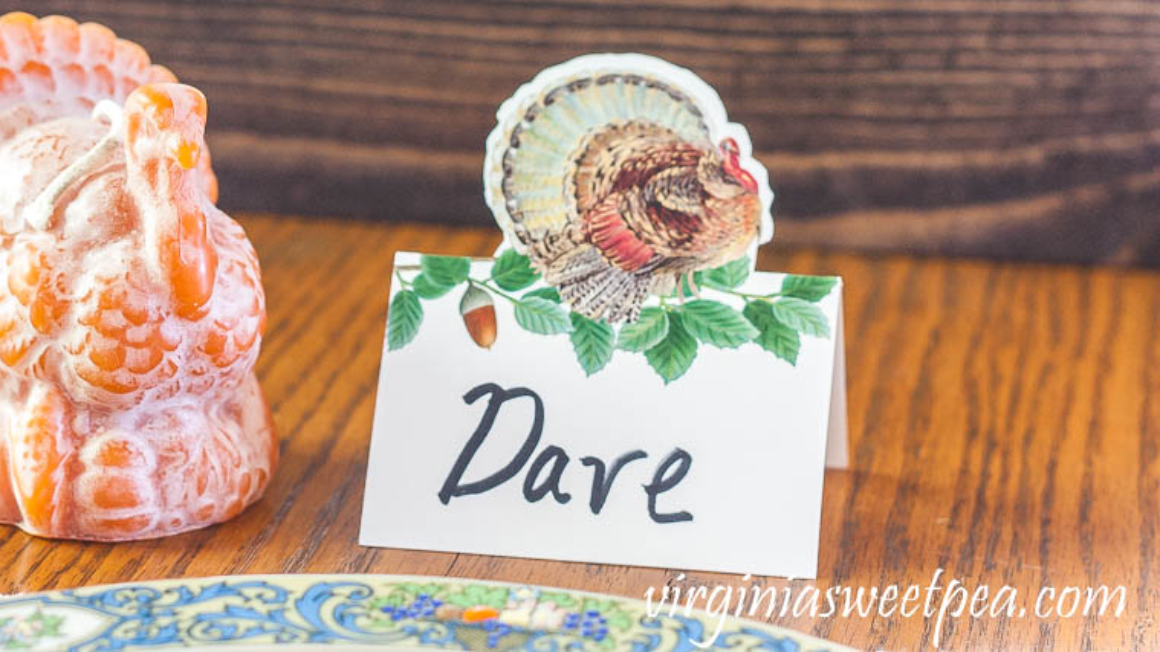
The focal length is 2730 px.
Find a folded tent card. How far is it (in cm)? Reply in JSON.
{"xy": [612, 348], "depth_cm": 51.2}
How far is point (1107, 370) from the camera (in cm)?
61.0
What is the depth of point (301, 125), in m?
0.713
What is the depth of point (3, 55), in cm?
51.9
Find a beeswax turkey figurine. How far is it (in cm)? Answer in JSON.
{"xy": [77, 283], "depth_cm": 48.9}
